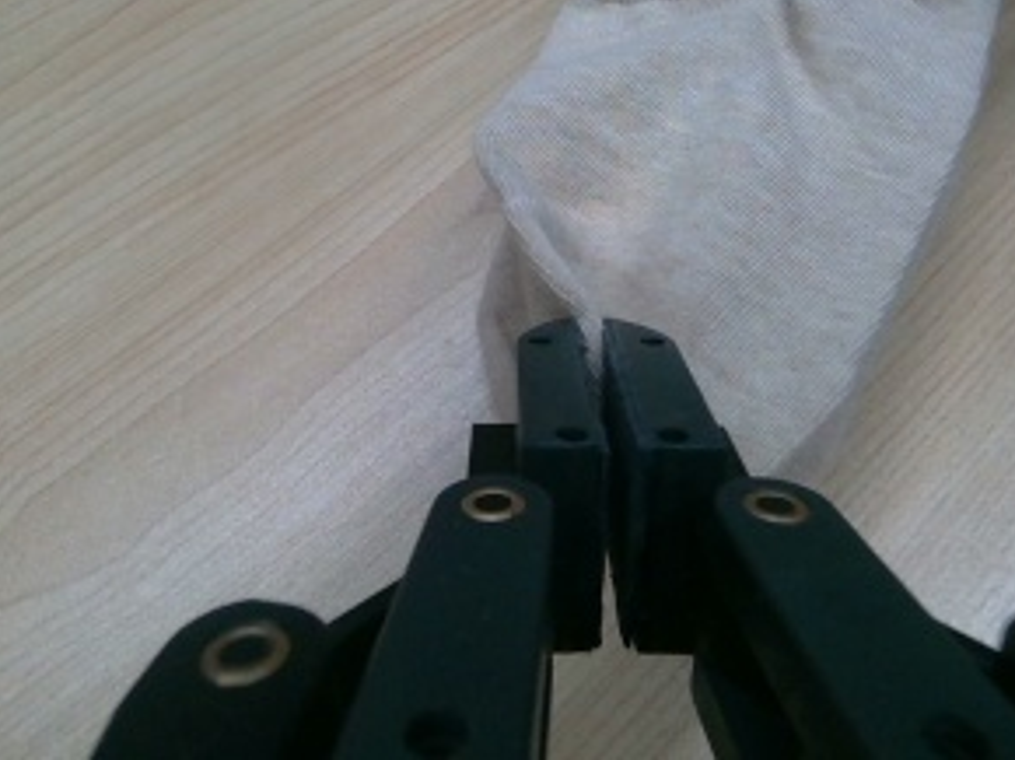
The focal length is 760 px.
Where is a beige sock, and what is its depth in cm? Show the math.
Pixel: (729, 127)
Endpoints: (517, 85), (931, 214)
Size in the image = √((931 - 517)² + (214 - 85)²) = 434 px
True size ≈ 9.1 cm
Depth = focal length · true size / size in the image = 760 · 9.1 / 434 = 15.9 cm
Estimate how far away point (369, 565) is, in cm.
13.8
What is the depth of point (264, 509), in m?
0.144
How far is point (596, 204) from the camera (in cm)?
15.4
